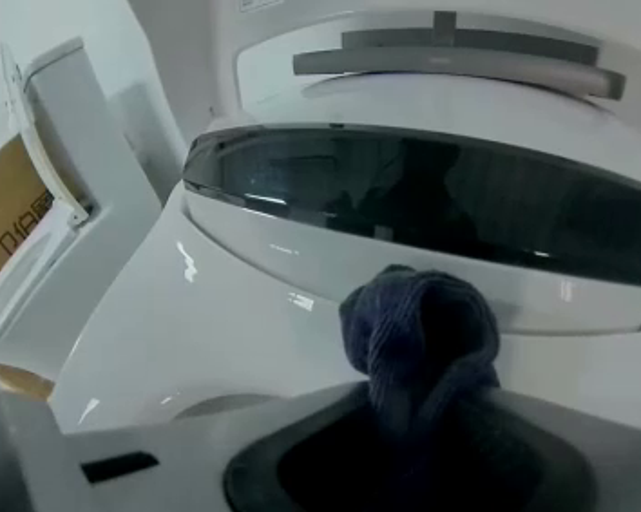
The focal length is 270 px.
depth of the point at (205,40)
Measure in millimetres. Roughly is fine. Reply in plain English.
About 210 mm from the camera.
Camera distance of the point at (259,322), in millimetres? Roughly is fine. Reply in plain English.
Around 164 mm.
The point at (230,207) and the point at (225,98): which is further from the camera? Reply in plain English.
Looks like the point at (225,98).
